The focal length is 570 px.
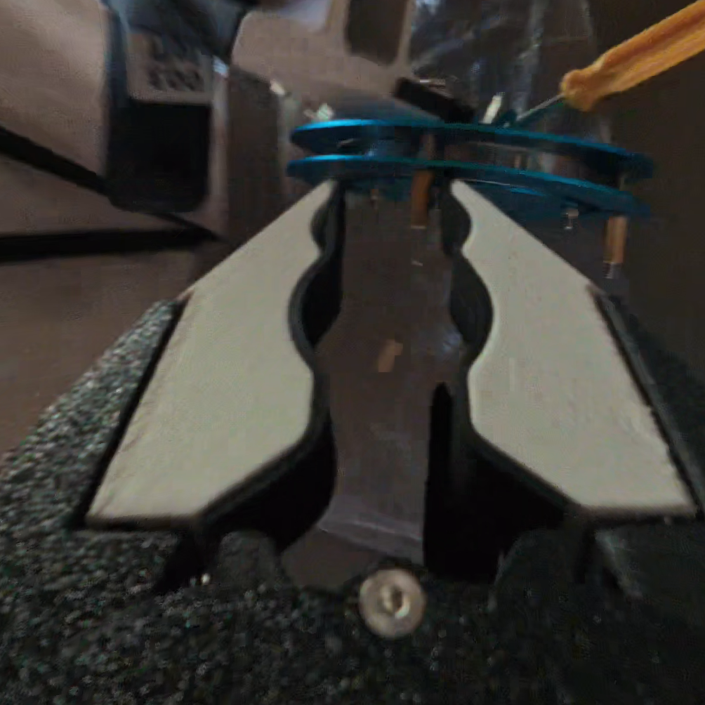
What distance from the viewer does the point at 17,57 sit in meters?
0.23

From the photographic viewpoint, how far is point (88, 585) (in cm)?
6.5

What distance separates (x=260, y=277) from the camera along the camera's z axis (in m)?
0.10

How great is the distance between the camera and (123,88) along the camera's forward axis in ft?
0.72

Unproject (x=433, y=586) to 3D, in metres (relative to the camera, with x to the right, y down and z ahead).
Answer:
(0.008, 0.021, 0.058)

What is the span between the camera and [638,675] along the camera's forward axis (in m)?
0.05

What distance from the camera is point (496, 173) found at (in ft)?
0.42

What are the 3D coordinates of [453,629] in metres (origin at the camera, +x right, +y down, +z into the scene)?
(0.009, 0.023, 0.055)

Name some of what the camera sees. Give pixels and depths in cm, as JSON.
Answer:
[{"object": "thin brass standoff", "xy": [420, 199], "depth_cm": 13.9}]

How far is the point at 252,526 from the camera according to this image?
0.240 feet

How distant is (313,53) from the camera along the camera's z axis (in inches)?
5.31
